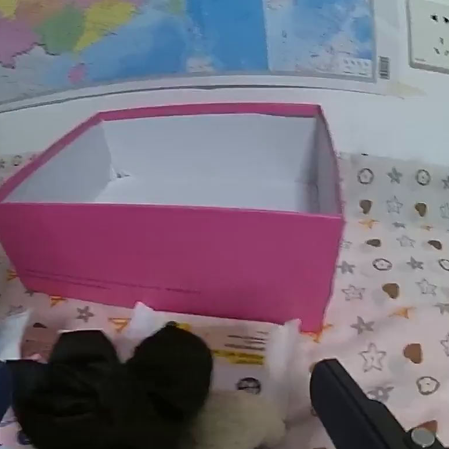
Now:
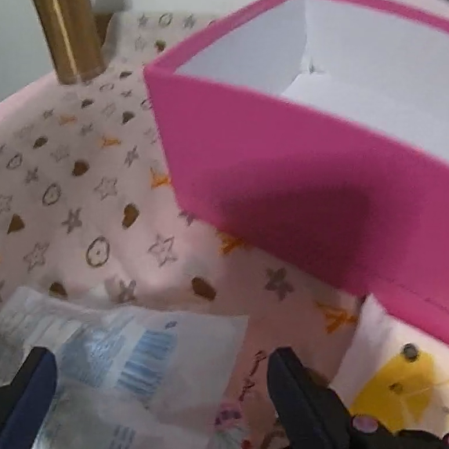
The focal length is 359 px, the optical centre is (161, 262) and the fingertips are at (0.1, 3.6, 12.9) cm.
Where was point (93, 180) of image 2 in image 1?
out of view
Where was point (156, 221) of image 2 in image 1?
[11, 298]
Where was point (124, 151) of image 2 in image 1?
out of view
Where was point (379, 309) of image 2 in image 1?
[147, 308]
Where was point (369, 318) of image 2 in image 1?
[139, 315]
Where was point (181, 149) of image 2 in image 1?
[17, 252]
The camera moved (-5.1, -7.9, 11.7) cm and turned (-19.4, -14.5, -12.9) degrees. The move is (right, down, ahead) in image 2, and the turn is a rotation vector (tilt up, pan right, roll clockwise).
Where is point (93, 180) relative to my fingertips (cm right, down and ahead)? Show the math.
Match in image 1: out of view, so can't triangulate
Depth ≈ 27.5 cm
Right of the camera ≈ -5.4 cm
Down from the camera ≈ -6.6 cm
From the fingertips = (right, down, depth) − fingertips = (-5.4, -6.6, 27.5) − (0.1, 3.6, 12.9) = (-5.5, -10.2, 14.6) cm
Between the fingers? no
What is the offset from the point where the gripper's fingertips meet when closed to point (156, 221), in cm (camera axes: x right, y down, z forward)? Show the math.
Match in image 1: (11, 298)
Lens distortion: significant, but it mostly cancels in the depth
With the camera's turn undone = (11, 298) rotated by (19.4, 14.5, 12.9) degrees = (116, 153)
Shift in y = 153 − 221 = -68 px
Pixels from centre = 153 − 262 = -109 px
Depth = (focal length × move down − pixels from centre × move ahead) / shift = (359 × (-7.9) − (-109) × 11.7) / (-68) = (-2836.1 − (-1275.3)) / (-68) = -1560.8 / (-68) = 23.0 cm
Right of the camera = (x − centre x) × depth / focal length = (156 − 161) × 23.0 / 359 = -0.3 cm
Down from the camera = (y − centre y) × depth / focal length = (221 − 262) × 23.0 / 359 = -2.6 cm
From the fingertips = (right, down, depth) − fingertips = (-0.3, -2.6, 23.0) − (0.1, 3.6, 12.9) = (-0.4, -6.2, 10.1) cm
Between the fingers? no
